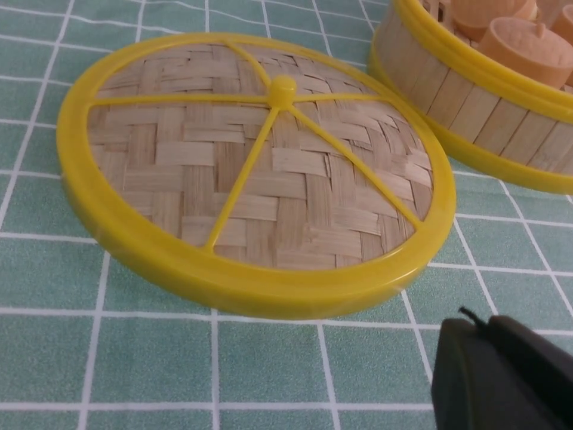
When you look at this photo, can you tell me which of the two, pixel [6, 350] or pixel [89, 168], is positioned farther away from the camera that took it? pixel [89, 168]
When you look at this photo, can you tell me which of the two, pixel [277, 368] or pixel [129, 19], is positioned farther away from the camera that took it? pixel [129, 19]
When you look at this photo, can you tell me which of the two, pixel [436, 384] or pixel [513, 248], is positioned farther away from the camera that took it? pixel [513, 248]
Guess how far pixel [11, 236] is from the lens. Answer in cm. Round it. 23
